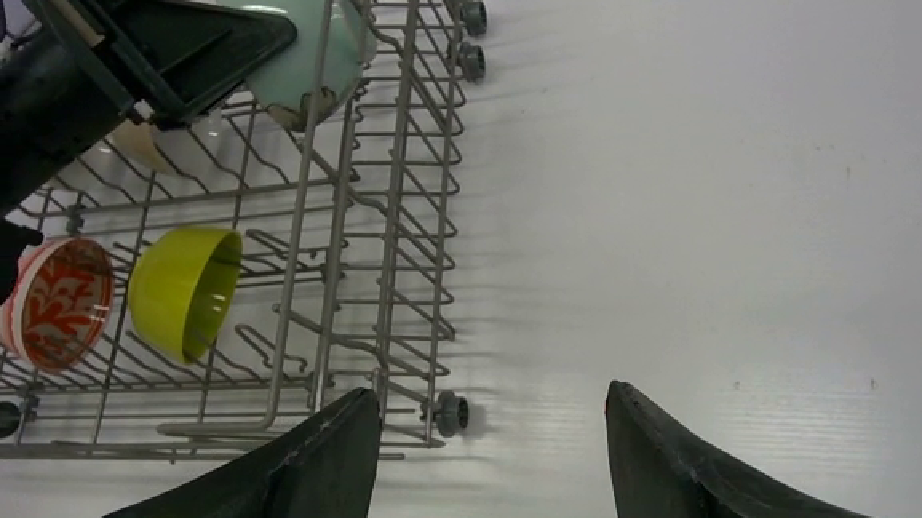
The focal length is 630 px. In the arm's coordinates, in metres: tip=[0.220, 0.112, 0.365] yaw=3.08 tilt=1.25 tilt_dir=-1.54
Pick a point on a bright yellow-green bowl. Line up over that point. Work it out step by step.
Bright yellow-green bowl: pixel (182, 283)
Going straight down, the gripper lands at: (636, 501)
Offset right in the image ~ -0.293 m
Offset up in the image ~ 0.145 m
Image right, in the arm's axes = (cos(yaw), sin(yaw)) = (cos(3.08), sin(3.08)) = (-0.998, 0.062)
Image up, in the arm's axes = (-sin(yaw), cos(yaw)) = (-0.062, -0.998)
Move = offset right * image right + offset up * image up = -0.293 * (-0.998, 0.062) + 0.145 * (-0.062, -0.998) = (0.283, -0.163) m
Goal = tip + move = (0.220, 0.112) + (0.283, -0.163) = (0.503, -0.051) m
Length of the move = sqrt(0.283**2 + (-0.163)**2) = 0.327 m
Lined up before the move (within 0.02 m)? 0.327 >= 0.02, so no
